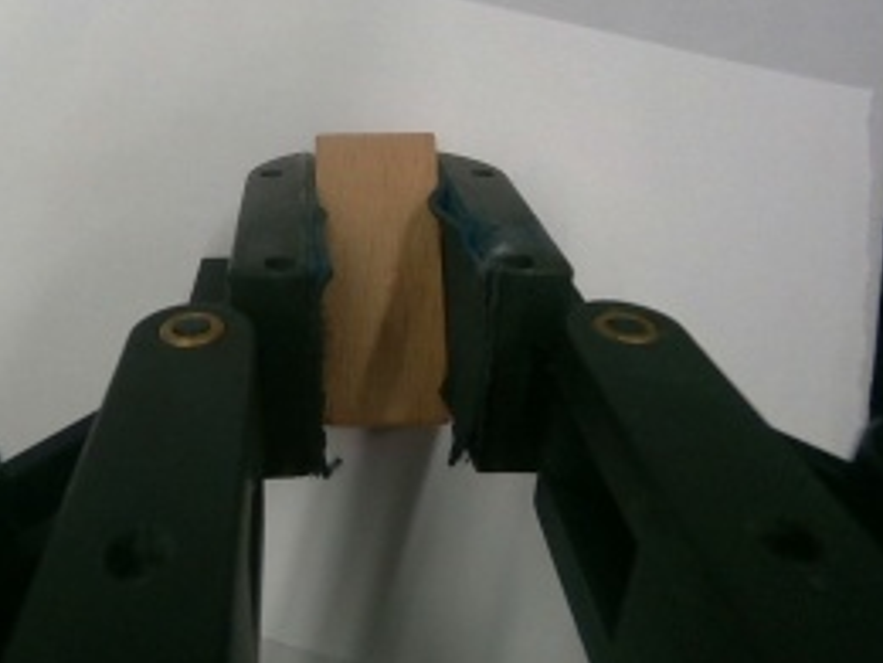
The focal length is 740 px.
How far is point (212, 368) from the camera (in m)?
0.071
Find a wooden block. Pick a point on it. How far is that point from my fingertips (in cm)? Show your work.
Where the fingertips would meet: at (365, 237), depth ~ 10.8 cm
Wooden block: at (385, 351), depth ~ 9.6 cm
Ahead = object depth - fingertip depth = 9.6 - 10.8 = -1.2 cm
Right of the fingertips ~ 0.2 cm
Down from the fingertips ~ 1.5 cm
Total distance = sqrt(ahead**2 + right**2 + down**2) = sqrt((-1.2)**2 + 0.2**2 + 1.5**2) = 1.9 cm
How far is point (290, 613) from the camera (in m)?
0.100
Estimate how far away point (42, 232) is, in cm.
11.2
